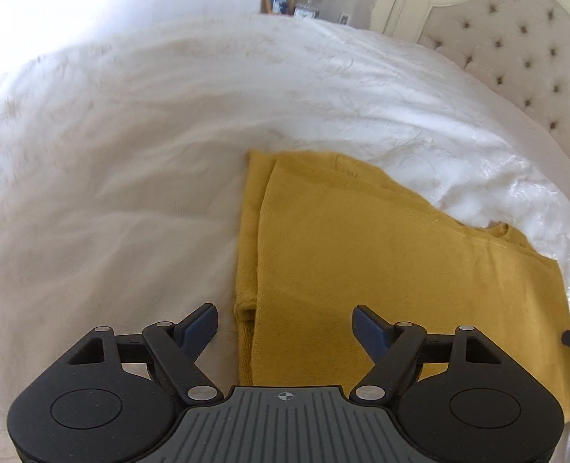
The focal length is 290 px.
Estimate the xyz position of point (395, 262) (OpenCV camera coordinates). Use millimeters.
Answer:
(87, 24, 212)

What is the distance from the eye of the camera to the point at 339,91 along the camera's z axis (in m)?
0.378

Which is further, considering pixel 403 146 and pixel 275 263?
pixel 403 146

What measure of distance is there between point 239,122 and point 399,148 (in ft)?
0.629

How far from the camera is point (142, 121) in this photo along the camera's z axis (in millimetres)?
240

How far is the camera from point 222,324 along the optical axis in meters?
0.151

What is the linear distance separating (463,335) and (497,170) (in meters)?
0.454

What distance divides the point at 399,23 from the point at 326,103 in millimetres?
1193

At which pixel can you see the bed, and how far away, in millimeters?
[117, 180], 193 millimeters

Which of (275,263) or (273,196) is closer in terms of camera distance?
(275,263)

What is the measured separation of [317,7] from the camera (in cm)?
122.0

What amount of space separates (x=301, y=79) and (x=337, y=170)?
199 millimetres

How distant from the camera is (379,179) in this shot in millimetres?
273

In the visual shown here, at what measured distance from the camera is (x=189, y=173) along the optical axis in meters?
0.214

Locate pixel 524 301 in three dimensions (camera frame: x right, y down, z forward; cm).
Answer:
(26.3, 7.3, 22.2)

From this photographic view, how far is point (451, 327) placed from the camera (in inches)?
7.30

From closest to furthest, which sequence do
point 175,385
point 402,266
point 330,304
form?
point 175,385
point 330,304
point 402,266

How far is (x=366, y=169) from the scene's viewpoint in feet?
0.902
